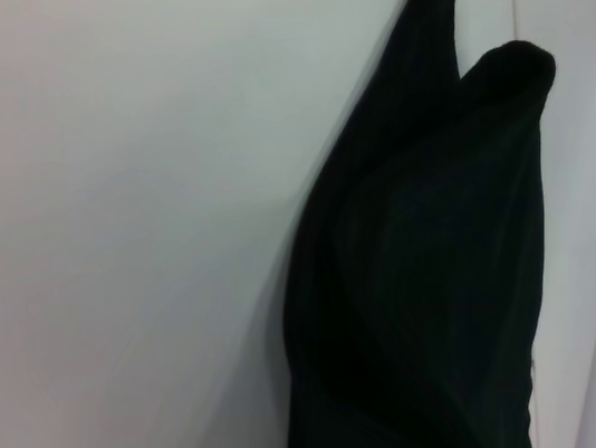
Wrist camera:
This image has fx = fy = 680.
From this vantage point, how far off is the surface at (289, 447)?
7.0 inches
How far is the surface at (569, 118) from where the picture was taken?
21.7 inches
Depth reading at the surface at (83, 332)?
4.2 inches
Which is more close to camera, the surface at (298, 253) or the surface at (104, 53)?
The surface at (104, 53)
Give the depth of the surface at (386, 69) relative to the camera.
8.0 inches
